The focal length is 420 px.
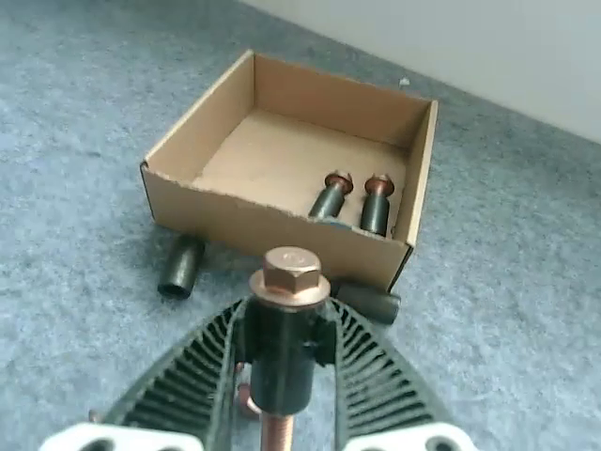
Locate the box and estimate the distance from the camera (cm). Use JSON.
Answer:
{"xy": [283, 95], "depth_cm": 34.7}

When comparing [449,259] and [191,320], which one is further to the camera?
[449,259]

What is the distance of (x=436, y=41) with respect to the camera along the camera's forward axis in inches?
16.63

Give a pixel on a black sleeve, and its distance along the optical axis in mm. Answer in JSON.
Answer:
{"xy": [283, 362], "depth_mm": 109}

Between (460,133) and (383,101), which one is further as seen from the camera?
(460,133)

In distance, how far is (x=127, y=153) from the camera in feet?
1.013

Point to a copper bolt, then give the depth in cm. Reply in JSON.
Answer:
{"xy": [288, 273], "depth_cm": 10.4}

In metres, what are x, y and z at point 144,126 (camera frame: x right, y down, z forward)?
(-0.131, -0.078, 0.333)

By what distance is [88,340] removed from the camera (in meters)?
0.212

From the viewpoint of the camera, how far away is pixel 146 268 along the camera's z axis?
245mm

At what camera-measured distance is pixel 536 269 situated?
28.1 centimetres

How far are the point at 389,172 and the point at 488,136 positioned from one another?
12.0 cm

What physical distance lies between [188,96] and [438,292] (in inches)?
10.40

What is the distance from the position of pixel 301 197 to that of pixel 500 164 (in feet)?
0.585

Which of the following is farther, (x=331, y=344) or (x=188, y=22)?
(x=188, y=22)

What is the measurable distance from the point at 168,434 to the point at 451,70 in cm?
44.2

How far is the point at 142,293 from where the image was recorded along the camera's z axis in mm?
233

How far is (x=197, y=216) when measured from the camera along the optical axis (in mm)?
245

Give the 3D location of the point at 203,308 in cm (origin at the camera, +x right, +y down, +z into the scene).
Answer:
(-5.9, 4.5, 23.2)

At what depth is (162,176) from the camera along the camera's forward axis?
22.8cm
